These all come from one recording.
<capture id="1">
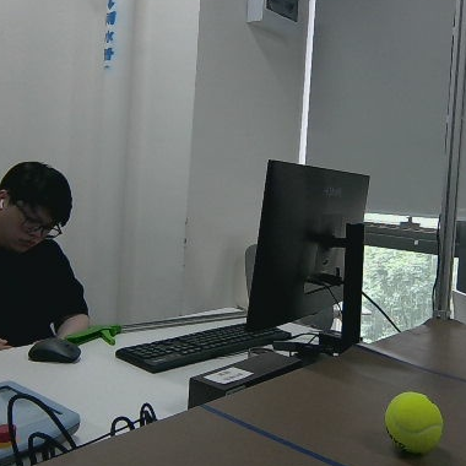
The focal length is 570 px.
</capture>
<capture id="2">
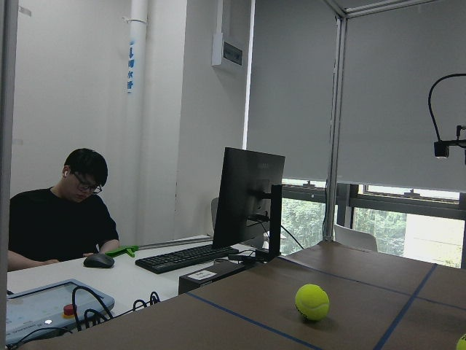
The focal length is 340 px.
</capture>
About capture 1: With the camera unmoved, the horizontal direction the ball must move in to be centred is left.
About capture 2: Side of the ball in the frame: right.
